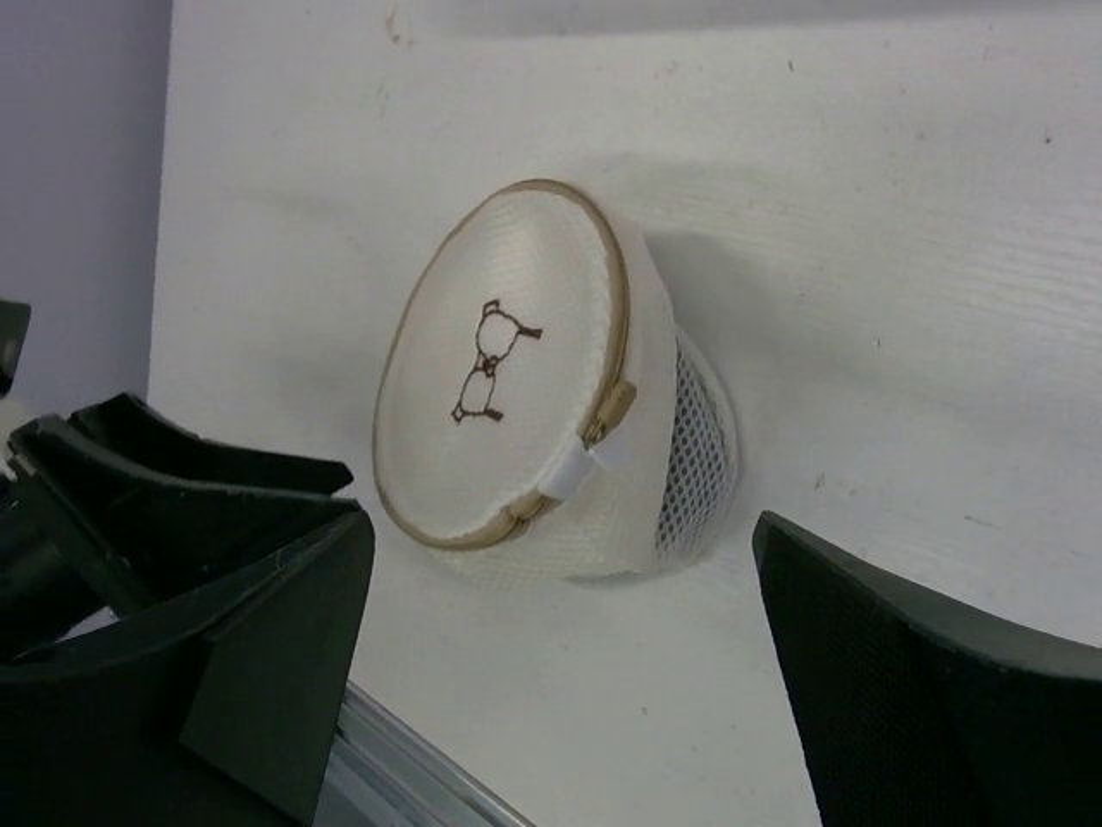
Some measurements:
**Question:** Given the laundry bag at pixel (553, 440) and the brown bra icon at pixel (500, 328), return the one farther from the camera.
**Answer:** The brown bra icon

